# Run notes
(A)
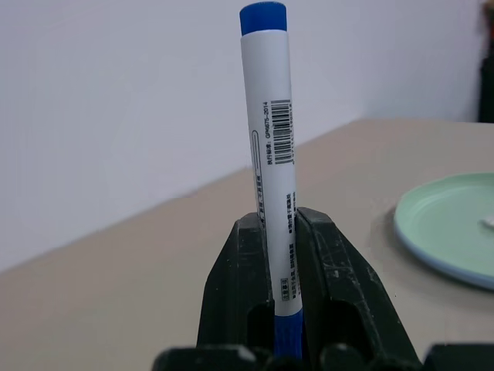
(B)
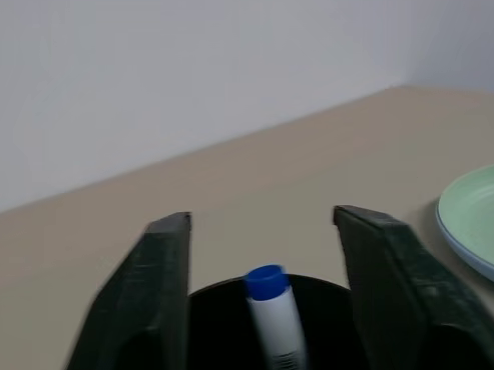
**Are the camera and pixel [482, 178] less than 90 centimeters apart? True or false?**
True

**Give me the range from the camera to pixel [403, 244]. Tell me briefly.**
Somewhere near 7.6 centimeters.

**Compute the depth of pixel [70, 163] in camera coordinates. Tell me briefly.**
55.7 centimeters, roughly.

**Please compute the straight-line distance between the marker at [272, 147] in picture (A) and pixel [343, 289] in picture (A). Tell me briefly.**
approx 4.2 centimeters

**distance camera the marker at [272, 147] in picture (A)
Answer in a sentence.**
The marker at [272, 147] in picture (A) sits about 8.5 centimeters away.

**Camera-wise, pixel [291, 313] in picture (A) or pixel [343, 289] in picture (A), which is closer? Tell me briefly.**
Should be pixel [343, 289] in picture (A).

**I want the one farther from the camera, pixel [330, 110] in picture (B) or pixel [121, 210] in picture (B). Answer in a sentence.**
Pixel [330, 110] in picture (B) is more distant.

